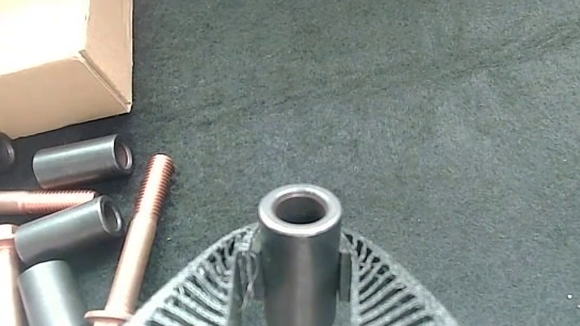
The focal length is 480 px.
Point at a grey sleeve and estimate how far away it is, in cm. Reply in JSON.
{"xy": [300, 261], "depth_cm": 11.0}
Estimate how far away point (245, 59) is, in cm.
23.5
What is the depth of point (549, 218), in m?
0.178
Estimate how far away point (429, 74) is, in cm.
21.5
